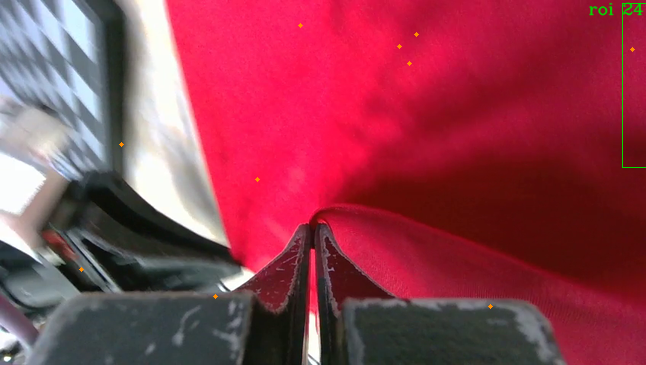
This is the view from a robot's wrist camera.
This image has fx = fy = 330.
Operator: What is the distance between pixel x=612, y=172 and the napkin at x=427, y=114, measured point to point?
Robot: 59 millimetres
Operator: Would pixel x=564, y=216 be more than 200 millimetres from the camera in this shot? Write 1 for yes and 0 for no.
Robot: 0
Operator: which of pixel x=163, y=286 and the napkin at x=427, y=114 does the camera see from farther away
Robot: Pixel x=163, y=286
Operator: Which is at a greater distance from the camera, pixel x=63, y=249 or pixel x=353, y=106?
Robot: Pixel x=63, y=249
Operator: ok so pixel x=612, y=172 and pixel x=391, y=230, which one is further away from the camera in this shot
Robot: Pixel x=391, y=230
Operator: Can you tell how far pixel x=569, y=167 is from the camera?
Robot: 104 millimetres
